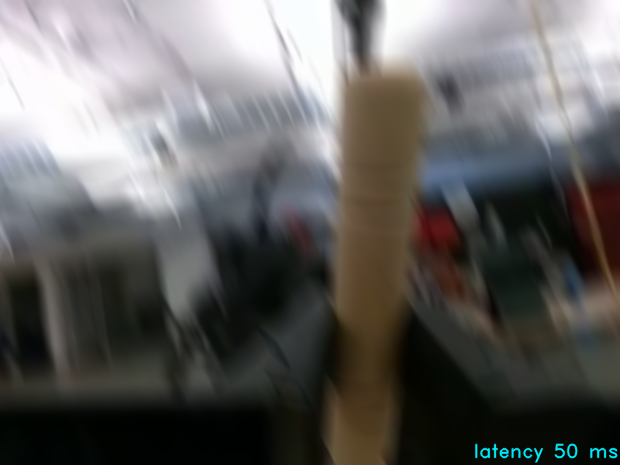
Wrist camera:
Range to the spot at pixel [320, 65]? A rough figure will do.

12 ft.

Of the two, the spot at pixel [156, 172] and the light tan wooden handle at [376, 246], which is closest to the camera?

The light tan wooden handle at [376, 246].

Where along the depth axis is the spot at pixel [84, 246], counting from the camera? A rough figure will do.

17 ft.

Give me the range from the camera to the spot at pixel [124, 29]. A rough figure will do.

10 ft.

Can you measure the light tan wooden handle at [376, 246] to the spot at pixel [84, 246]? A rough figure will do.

19 ft.

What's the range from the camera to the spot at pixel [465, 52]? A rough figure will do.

12 ft.

